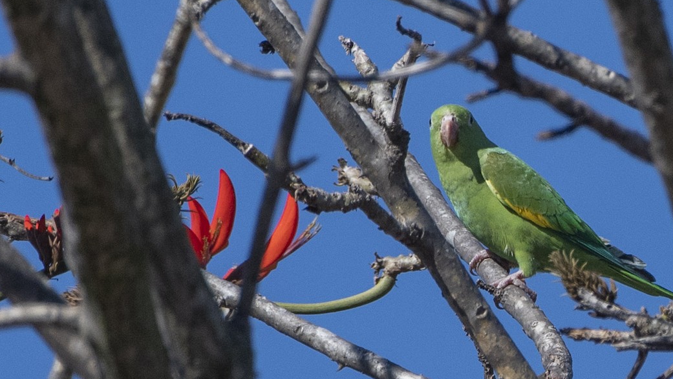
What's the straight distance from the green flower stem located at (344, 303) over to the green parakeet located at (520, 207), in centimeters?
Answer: About 29.9 centimeters
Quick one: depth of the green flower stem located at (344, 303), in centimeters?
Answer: About 70.1 centimeters
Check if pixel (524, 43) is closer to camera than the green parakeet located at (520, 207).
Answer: Yes
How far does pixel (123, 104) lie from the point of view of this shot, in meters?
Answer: About 0.469 meters
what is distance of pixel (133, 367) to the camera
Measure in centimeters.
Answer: About 46.3 centimeters
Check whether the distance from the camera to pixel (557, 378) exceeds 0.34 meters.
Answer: Yes
